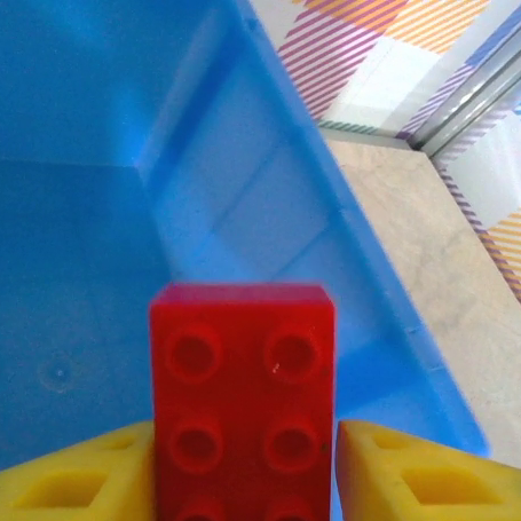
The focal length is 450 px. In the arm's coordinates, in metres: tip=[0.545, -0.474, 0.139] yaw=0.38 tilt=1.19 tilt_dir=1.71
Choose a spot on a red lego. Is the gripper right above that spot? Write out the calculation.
Red lego: at (242, 401)
Where the gripper would land: (252, 446)
Gap right in the picture: about -0.014 m
Gap up in the picture: about -0.001 m
Picture right, in the arm's axes = (cos(yaw), sin(yaw)) = (cos(0.38), sin(0.38)) = (0.929, 0.371)
Picture up, in the arm's axes = (-sin(yaw), cos(yaw)) = (-0.371, 0.929)
Move = gap right * picture right + gap up * picture up = -0.014 * (0.929, 0.371) + (-0.001) * (-0.371, 0.929) = (-0.013, -0.006) m
Goal = tip + move = (0.545, -0.474) + (-0.013, -0.006) = (0.532, -0.480) m
Length of the move = sqrt((-0.013)^2 + (-0.006)^2) = 0.014 m
Lined up (within 0.02 m)? 0.014 < 0.02, so yes
